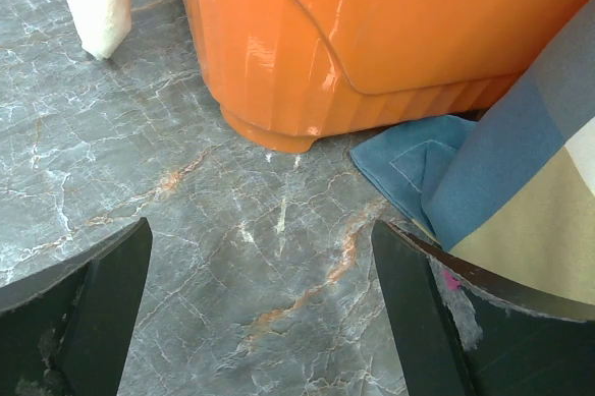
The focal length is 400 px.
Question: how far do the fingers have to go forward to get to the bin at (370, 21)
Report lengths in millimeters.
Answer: Approx. 70 mm

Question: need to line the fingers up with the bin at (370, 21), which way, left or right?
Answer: Right

